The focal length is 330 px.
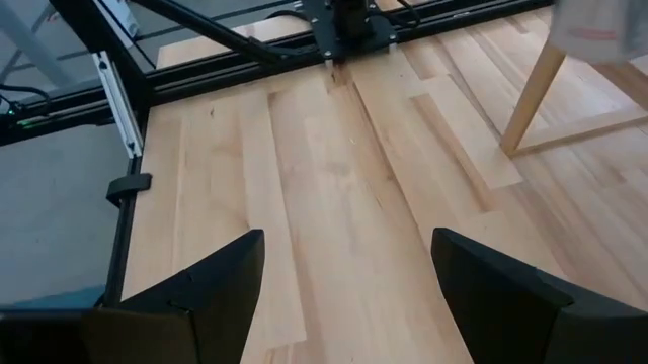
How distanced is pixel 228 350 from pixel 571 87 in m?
0.539

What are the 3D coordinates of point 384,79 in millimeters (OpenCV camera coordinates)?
(96, -162, 503)

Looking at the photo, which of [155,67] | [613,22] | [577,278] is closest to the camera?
[613,22]

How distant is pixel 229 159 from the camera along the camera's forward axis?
1.482 feet

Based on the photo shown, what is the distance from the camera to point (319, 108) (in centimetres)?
48.4

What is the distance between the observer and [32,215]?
1.542 m

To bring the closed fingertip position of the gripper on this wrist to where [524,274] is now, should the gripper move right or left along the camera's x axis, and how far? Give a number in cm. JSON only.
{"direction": "right", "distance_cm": 3.4}

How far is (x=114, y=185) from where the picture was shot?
17.47 inches

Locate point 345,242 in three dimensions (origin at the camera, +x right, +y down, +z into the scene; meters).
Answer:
(0.026, 0.062, 0.357)

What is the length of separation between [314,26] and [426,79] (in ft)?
0.707

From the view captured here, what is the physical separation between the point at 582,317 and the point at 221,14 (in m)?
2.886

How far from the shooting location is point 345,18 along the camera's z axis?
1.667 ft

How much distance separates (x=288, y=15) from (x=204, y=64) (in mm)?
206

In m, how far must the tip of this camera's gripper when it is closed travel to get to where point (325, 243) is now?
0.256

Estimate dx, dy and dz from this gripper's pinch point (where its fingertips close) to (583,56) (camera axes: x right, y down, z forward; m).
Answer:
(0.151, -0.098, 0.091)

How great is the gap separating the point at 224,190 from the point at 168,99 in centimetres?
23.0

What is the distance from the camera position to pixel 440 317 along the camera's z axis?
30.1 centimetres

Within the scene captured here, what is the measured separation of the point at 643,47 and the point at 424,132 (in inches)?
9.71

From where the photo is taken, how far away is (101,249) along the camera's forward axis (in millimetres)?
1375

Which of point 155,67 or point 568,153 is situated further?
point 155,67

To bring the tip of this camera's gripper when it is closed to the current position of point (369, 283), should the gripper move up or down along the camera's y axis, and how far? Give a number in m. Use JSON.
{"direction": "down", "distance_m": 0.081}

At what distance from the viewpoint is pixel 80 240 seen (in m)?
1.419

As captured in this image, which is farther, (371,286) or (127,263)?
(127,263)

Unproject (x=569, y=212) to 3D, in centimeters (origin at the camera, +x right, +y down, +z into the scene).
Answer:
(26.0, 3.0, 34.1)

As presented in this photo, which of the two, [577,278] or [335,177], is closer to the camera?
[577,278]

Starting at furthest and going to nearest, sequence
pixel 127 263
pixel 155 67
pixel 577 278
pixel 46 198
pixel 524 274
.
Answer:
pixel 46 198, pixel 155 67, pixel 127 263, pixel 577 278, pixel 524 274

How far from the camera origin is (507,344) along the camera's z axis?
70mm
